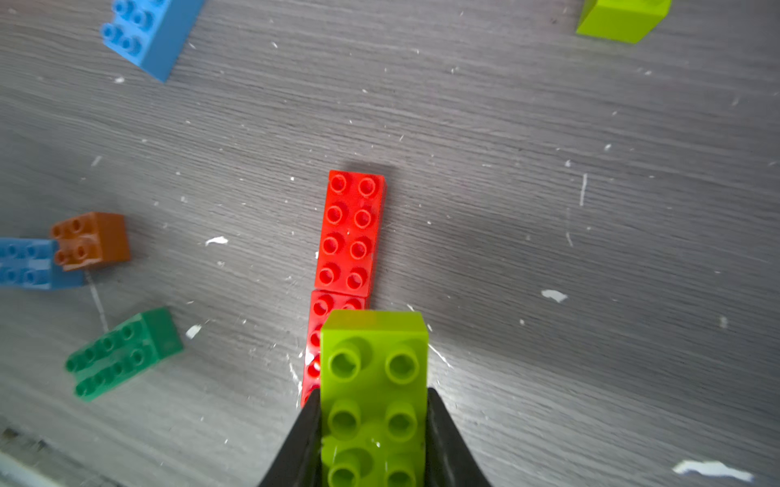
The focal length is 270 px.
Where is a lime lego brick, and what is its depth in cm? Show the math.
Position in the image: (375, 343)
Edges: (320, 398), (426, 399)
Apparent size = √((426 - 320)² + (399 - 398)²) = 106 px
Physical size ≈ 2.7 cm
Distance = focal length · physical size / apparent size = 270 · 2.7 / 106 = 6.9 cm
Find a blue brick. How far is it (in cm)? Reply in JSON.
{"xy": [147, 33], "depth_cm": 17.3}
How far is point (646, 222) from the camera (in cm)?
14.5
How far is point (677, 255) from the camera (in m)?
0.143
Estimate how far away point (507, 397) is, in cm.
15.6
